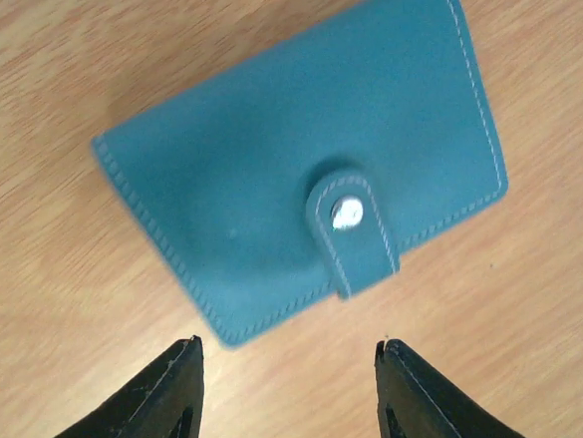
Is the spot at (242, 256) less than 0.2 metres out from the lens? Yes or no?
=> yes
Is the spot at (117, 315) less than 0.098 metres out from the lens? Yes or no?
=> no
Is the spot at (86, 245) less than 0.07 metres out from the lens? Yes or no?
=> no
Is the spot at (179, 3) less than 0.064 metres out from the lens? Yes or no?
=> no
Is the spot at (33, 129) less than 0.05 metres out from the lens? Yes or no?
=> no
